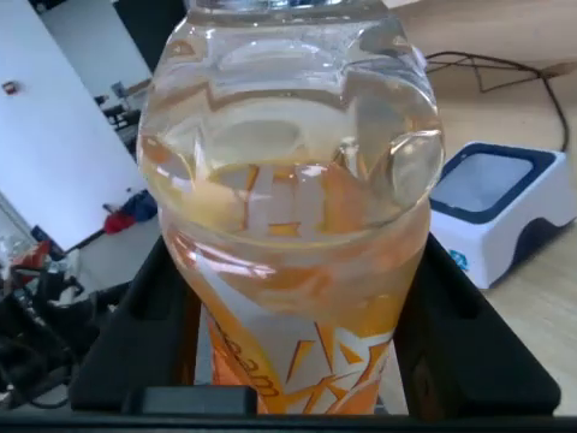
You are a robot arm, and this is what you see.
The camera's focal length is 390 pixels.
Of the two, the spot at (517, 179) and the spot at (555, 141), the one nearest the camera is the spot at (517, 179).
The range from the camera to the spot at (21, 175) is 132.6 in.
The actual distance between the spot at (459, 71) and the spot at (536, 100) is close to 8.7 in.
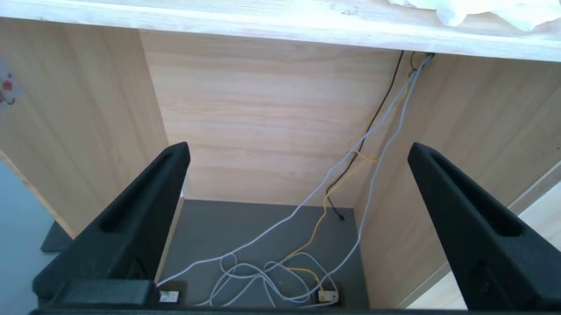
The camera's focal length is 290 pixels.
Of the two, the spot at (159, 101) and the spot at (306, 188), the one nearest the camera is the spot at (159, 101).
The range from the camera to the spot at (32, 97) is 17.6 in.
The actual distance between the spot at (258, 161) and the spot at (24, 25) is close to 28.8 in.
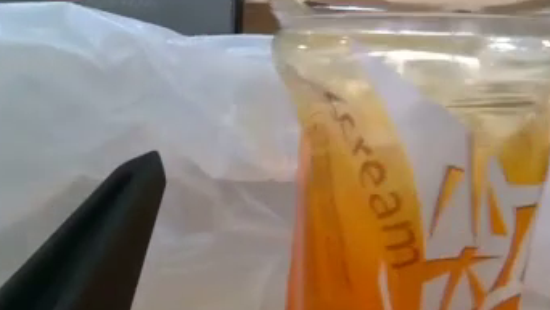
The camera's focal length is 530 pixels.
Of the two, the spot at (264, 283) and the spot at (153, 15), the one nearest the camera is the spot at (264, 283).
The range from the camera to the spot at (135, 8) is 13.2 in.
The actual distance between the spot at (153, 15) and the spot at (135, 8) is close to 0.5 in.
